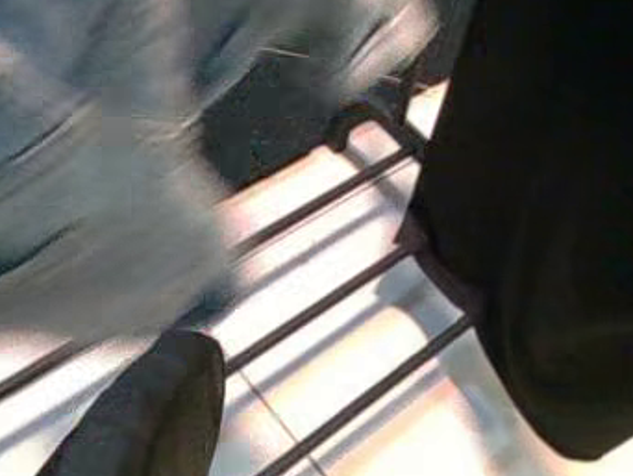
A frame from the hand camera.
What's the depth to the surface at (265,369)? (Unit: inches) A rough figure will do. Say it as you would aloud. Thirty-four inches
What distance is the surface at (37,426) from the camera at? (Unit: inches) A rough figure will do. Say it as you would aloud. Thirty-two inches
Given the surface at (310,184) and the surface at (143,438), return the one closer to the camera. The surface at (143,438)
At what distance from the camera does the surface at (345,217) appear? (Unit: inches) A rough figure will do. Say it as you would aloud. Thirty-nine inches
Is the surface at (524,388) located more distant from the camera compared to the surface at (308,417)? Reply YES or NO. NO
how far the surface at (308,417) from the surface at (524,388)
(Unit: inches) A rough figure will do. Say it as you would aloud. Ten inches
